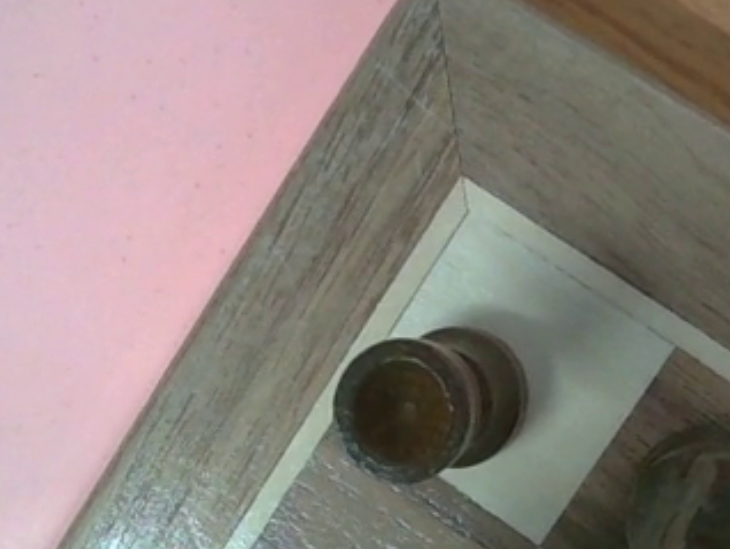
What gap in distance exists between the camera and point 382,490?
11.4 centimetres

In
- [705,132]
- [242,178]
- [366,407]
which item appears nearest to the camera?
[366,407]

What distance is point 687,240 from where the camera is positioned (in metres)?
0.105

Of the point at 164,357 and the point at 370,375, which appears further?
the point at 164,357

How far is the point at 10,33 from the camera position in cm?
16.2

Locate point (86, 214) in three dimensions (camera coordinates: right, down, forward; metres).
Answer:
(-0.045, -0.009, 0.156)

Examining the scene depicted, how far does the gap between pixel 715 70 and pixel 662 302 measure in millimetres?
44

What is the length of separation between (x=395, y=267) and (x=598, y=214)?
0.026m

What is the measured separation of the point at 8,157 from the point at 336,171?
69mm

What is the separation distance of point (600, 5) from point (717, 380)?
62 millimetres

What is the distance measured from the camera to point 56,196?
0.516ft

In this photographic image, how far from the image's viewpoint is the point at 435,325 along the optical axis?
0.373ft

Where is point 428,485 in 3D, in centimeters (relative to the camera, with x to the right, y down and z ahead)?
(0.8, 2.7, 11.2)

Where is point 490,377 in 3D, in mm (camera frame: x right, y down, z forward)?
(14, 11, 99)

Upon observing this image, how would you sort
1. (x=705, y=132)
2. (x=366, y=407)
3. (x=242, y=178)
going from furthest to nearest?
(x=242, y=178) > (x=705, y=132) > (x=366, y=407)

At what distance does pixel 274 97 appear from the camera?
0.147 m

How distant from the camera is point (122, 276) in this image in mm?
153

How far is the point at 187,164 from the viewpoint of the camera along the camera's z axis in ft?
0.494

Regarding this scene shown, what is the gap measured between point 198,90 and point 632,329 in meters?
0.082

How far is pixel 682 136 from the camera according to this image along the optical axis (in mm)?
106

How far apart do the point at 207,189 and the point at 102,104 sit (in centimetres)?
2.4

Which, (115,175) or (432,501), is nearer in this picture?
(432,501)

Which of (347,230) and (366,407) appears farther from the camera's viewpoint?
(347,230)
